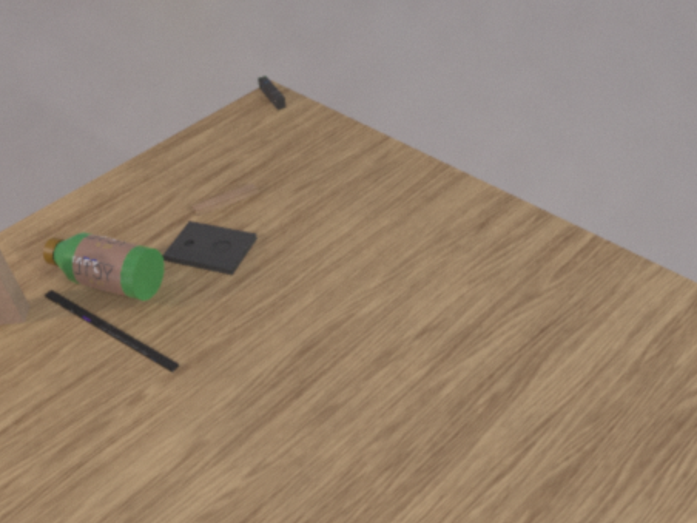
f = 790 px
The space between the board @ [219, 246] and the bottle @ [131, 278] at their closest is 1.0 inches.
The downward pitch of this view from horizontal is 42°.
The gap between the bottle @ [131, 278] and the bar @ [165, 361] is 0.7 inches.
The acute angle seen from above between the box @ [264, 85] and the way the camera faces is 22°.
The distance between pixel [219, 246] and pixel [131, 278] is 4.7 inches.
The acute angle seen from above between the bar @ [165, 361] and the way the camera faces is 49°.
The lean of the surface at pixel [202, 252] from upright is 89°.
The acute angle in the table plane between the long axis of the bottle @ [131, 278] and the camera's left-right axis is 22°.
